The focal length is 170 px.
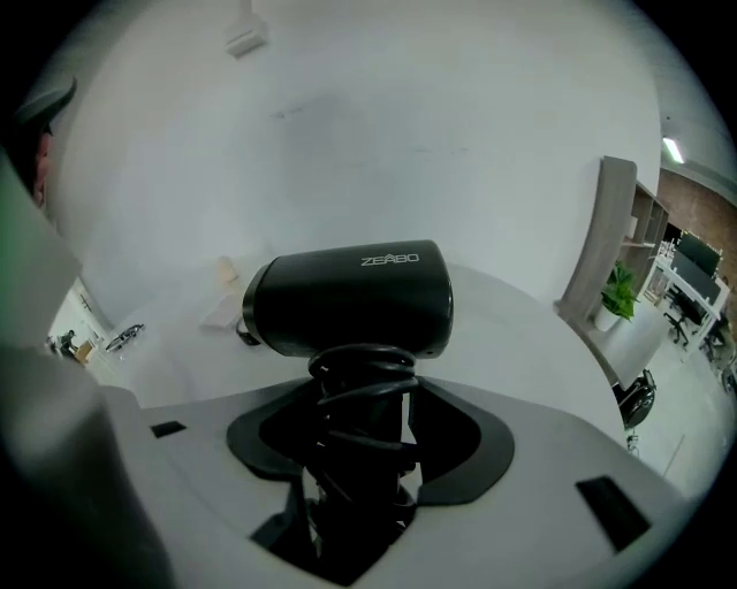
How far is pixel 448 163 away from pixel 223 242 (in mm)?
610

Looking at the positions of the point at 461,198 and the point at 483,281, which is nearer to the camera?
the point at 461,198

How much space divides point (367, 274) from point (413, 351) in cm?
5.0

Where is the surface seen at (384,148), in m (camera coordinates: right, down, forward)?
(0.030, -0.294, 0.297)

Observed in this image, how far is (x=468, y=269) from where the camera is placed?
1.338 feet

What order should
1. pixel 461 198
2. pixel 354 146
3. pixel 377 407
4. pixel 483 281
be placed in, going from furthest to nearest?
1. pixel 483 281
2. pixel 461 198
3. pixel 354 146
4. pixel 377 407

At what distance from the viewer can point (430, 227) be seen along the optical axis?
38.7 centimetres

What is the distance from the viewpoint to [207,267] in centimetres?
44.4

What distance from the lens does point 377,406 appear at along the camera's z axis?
0.272 feet

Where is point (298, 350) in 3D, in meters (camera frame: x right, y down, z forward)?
(-0.044, 0.036, 0.101)

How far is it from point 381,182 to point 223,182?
15.39 inches

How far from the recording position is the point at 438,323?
0.09m

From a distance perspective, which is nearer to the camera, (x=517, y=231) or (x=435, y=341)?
(x=435, y=341)

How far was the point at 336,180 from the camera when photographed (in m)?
0.33

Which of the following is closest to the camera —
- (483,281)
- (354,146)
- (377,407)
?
(377,407)

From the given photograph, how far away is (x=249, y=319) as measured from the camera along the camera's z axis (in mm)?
100

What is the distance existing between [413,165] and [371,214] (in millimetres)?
142

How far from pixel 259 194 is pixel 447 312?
46.4cm

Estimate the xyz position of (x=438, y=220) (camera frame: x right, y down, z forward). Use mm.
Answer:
(161, -169, 377)

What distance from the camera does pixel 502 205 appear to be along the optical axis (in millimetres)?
346

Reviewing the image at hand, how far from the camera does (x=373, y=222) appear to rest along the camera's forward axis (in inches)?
15.11

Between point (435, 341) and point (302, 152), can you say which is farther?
point (302, 152)

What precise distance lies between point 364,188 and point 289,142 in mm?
194
